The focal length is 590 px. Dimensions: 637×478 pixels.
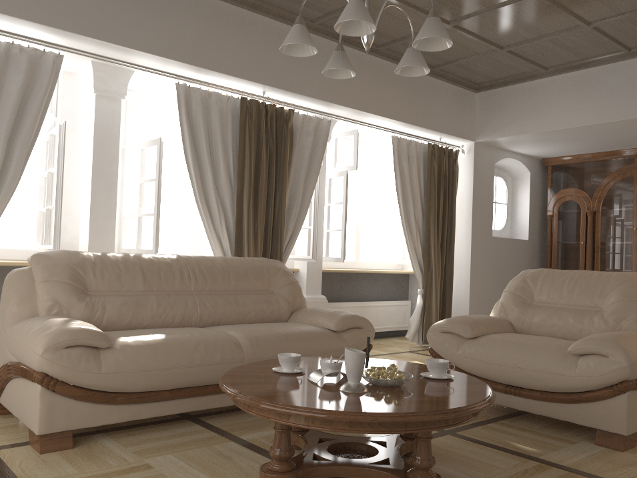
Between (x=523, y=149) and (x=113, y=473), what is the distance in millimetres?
6036

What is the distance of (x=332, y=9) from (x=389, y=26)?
573 millimetres

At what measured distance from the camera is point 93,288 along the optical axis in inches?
132

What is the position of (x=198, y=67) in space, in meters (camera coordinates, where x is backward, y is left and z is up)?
(-4.46, 0.90, 1.28)

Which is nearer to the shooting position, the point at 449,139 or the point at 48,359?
the point at 48,359

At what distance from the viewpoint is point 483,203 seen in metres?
6.81

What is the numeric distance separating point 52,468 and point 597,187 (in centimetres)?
657

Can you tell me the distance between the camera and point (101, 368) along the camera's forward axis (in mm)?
2747

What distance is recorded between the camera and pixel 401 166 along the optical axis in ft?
20.4

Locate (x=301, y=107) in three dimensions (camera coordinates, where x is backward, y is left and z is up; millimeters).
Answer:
(-5207, 152, 1156)

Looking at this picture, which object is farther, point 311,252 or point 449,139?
point 449,139

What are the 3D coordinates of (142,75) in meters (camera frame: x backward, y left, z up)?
(-4.72, 1.40, 1.29)

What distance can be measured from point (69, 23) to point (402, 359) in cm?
383

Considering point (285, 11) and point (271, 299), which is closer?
point (271, 299)

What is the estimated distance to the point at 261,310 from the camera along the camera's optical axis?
156 inches

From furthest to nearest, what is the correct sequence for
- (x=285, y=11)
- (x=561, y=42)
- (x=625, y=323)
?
(x=561, y=42)
(x=285, y=11)
(x=625, y=323)

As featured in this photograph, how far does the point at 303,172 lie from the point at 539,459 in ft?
10.6

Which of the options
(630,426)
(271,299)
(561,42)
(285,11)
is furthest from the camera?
(561,42)

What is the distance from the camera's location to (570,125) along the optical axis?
19.2 feet

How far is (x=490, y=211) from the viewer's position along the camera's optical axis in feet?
22.7

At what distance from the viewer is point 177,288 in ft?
12.1

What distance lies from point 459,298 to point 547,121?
2128 mm

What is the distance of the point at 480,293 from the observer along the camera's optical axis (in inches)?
267
